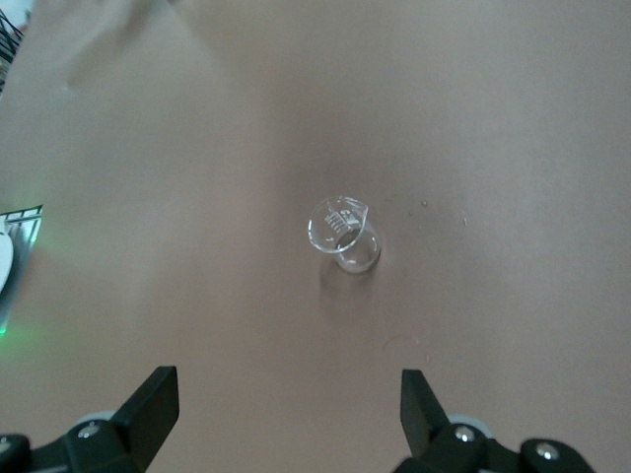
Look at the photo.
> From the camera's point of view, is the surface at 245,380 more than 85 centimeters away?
no
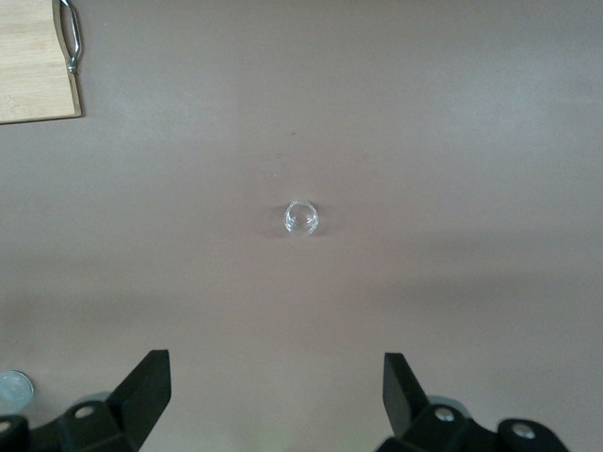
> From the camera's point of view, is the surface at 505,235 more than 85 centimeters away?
no
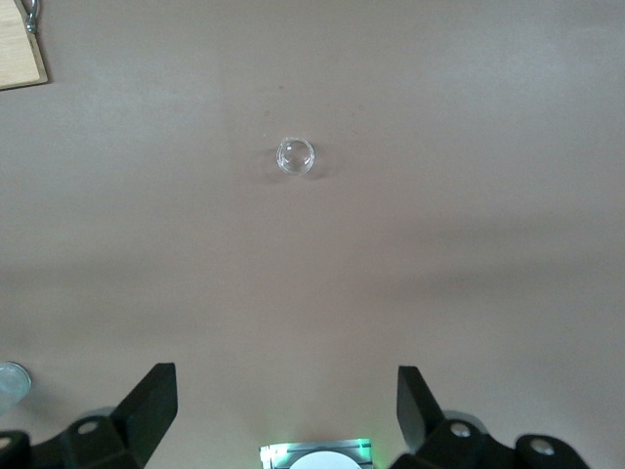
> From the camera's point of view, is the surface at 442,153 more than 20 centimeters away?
yes
